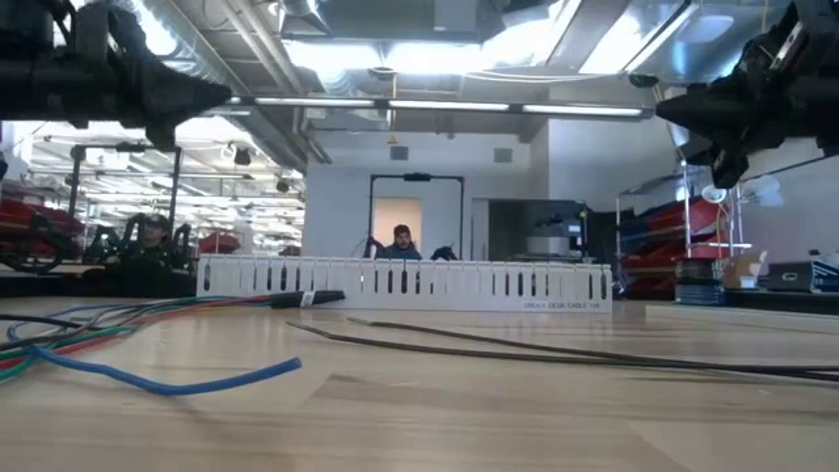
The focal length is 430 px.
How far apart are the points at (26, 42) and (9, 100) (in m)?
0.060
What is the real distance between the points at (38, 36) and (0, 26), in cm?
2.7
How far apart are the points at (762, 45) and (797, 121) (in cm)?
9.0
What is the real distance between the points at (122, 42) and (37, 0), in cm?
7.1
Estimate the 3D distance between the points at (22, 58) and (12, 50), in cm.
3.6
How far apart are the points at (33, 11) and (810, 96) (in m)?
0.686
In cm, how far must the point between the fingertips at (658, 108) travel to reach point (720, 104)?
5.0
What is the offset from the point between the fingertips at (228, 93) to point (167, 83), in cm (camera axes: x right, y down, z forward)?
-4.7, -0.1, -2.7
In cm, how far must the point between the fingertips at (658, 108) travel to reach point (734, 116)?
6.2
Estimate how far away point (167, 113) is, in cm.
42.7
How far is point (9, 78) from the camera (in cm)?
36.9
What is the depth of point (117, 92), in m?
0.391
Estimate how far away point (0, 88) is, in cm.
36.8
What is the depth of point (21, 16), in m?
0.381
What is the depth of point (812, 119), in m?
0.365
